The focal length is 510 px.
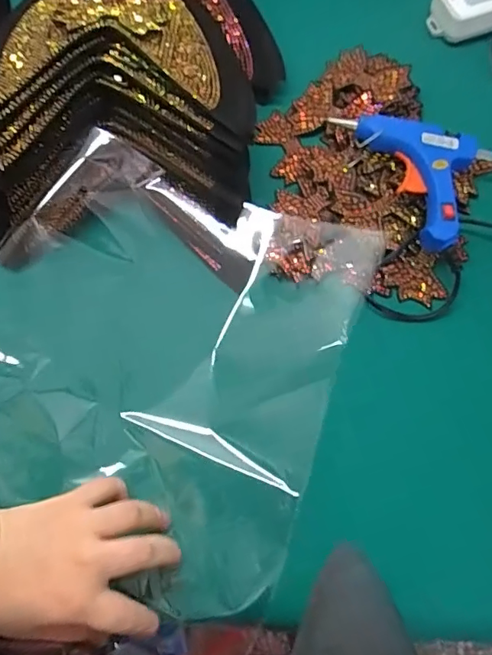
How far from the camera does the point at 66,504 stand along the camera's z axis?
33.7 cm

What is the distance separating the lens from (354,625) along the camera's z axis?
0.284 m

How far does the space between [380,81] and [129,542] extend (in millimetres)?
440

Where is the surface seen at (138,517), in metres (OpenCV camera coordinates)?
(-0.071, 0.125, 0.335)

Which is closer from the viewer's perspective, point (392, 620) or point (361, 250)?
point (392, 620)

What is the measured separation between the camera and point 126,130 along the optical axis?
16.49 inches

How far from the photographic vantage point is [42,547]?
311 mm

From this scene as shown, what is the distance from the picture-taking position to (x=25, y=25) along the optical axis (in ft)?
1.325

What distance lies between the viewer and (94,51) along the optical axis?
1.297 feet

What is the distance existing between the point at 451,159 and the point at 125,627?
42.1 cm

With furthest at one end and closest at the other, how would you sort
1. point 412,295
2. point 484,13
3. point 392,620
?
point 484,13 > point 412,295 > point 392,620

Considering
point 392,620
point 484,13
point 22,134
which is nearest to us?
point 392,620

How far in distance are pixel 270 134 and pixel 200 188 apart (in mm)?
107

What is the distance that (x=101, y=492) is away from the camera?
34.8 cm

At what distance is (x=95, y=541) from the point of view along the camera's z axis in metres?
0.321

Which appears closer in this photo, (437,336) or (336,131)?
(437,336)

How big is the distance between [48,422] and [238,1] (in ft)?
1.774

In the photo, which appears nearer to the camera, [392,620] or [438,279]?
[392,620]

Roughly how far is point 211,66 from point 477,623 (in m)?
0.455

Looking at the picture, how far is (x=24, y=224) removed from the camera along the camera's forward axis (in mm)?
414

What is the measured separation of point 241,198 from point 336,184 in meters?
0.089

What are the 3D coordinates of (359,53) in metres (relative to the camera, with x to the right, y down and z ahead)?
(0.107, -0.260, 0.483)

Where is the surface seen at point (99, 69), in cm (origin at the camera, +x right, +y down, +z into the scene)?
(-11.5, -20.2, 39.9)
